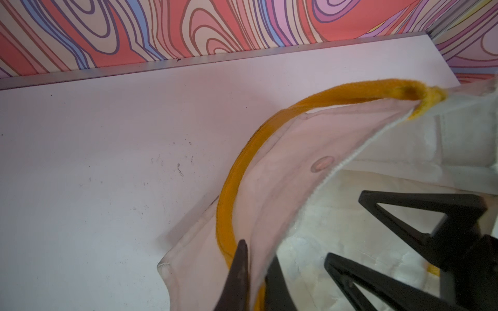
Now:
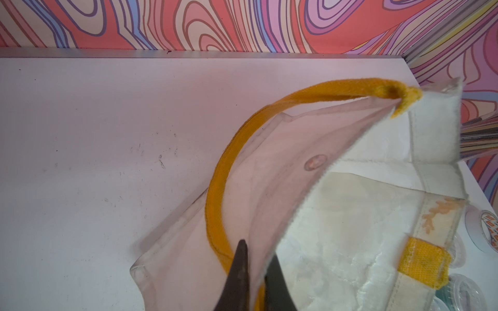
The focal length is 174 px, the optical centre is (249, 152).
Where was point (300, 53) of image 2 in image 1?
[310, 44]
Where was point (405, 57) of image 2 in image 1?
[430, 32]
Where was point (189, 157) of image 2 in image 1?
[205, 163]
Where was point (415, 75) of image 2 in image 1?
[442, 51]
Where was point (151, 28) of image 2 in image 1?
[160, 39]
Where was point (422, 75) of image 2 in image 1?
[450, 51]
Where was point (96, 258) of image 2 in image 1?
[131, 260]
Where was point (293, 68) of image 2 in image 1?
[303, 61]
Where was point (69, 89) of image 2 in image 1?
[93, 108]
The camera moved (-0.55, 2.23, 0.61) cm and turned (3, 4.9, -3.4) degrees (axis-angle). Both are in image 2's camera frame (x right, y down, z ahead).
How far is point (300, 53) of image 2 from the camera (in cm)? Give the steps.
Match in image 1: (310, 44)
Lens distortion: small, but non-square pixels can throw off triangulation
Depth by eye ≈ 49.6 cm
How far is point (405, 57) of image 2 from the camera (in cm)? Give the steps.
Match in image 1: (430, 32)
Lens distortion: small, but non-square pixels can throw off triangulation
Depth by eye ≈ 66.0 cm
